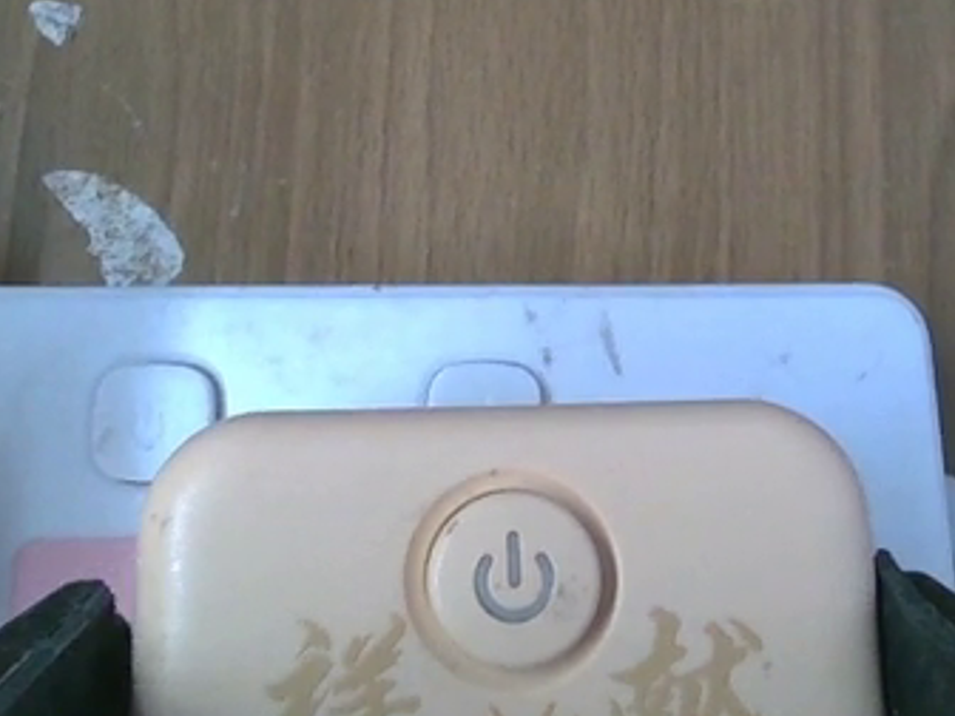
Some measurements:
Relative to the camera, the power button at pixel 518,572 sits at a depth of 0.08 m.
